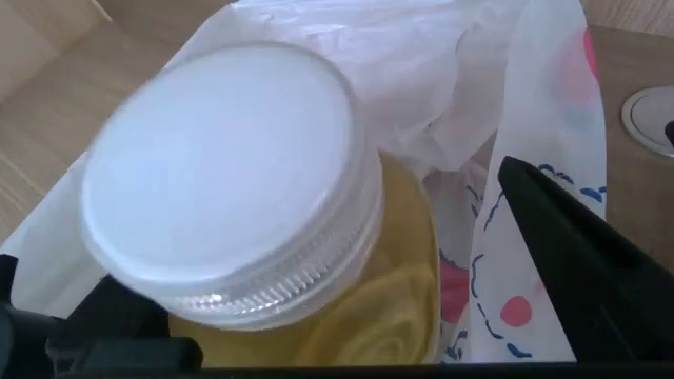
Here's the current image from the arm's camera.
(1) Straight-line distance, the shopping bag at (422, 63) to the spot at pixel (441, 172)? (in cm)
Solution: about 6.7 centimetres
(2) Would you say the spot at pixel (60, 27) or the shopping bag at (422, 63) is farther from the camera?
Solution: the spot at pixel (60, 27)
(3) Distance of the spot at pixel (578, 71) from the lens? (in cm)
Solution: about 10.7 centimetres
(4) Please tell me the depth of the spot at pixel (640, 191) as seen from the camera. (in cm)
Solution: about 20.7 centimetres
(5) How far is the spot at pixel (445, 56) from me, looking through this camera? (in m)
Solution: about 0.185 metres
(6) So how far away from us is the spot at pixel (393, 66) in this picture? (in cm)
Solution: about 19.3 centimetres
